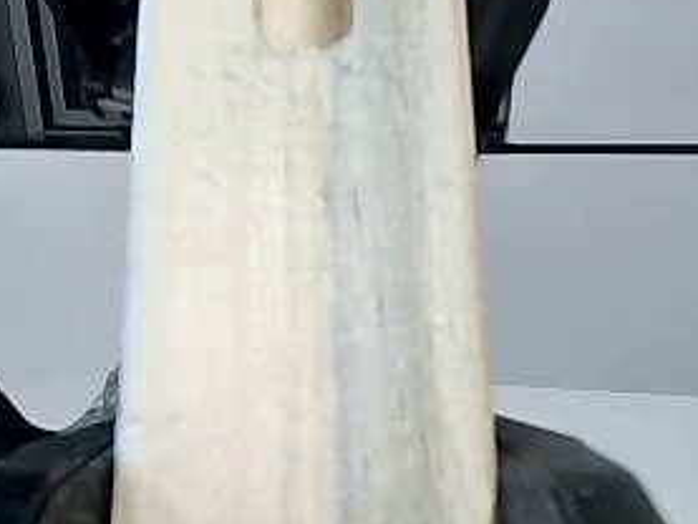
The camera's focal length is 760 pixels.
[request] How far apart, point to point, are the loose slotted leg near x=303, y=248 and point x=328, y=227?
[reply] Straight line: 0.4 cm.
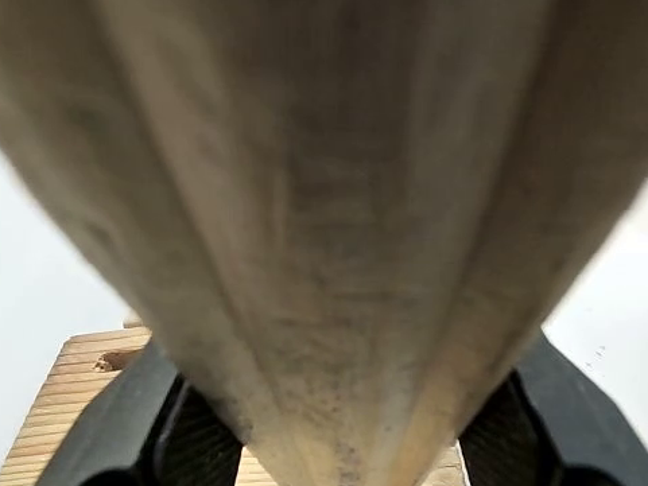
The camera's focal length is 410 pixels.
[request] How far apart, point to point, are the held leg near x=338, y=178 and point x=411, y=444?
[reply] Straight line: 5.1 cm.
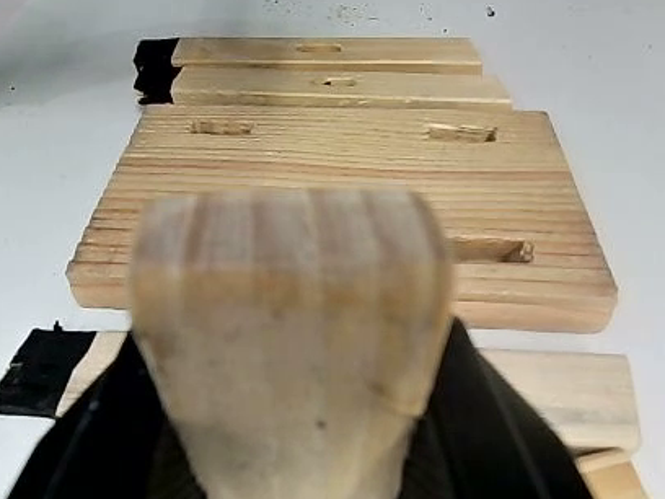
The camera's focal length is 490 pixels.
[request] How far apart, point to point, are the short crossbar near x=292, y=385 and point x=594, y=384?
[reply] Straight line: 16.4 cm.
